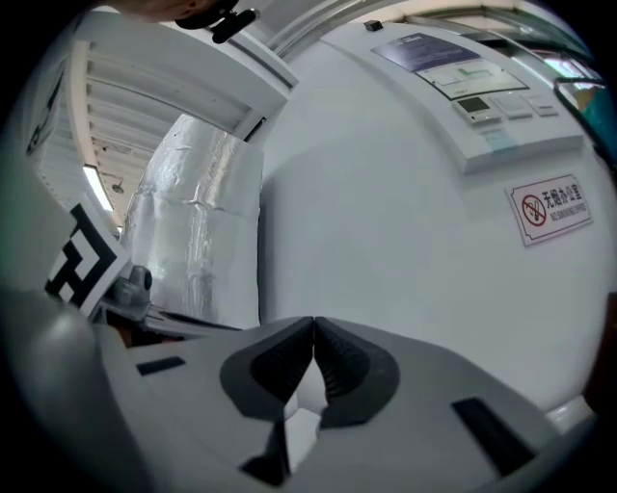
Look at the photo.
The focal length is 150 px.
**Question:** Which one is closer to the lens, the spot at pixel (x=261, y=235) or the spot at pixel (x=188, y=220), in this image? Format: JSON
**Answer:** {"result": "spot at pixel (x=188, y=220)"}

**Question:** What's the straight distance from the spot at pixel (x=396, y=270) over to the spot at pixel (x=288, y=192)? Give it in centimetres. Format: JSON
**Answer:** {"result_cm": 43.3}

**Question:** Estimate the distance between the camera and the spot at pixel (x=256, y=175). Give it in centimetres. Format: JSON
**Answer:** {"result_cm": 48.5}

**Question:** Is the spot at pixel (x=288, y=192) located more distant from the camera compared to the spot at pixel (x=396, y=270)? Format: JSON
**Answer:** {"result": true}

**Question:** I want to know how far the spot at pixel (x=414, y=225) is from the camera. Give it in centimetres. Format: JSON
**Answer:** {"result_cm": 25.3}

**Question:** Estimate how far from the lens the spot at pixel (x=229, y=279) is. Give it in centimetres. Format: JSON
**Answer:** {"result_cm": 34.0}

**Question:** I'm wondering how far the spot at pixel (x=188, y=220) is from the spot at pixel (x=414, y=225). Give it in centimetres. Format: JSON
**Answer:** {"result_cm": 50.1}

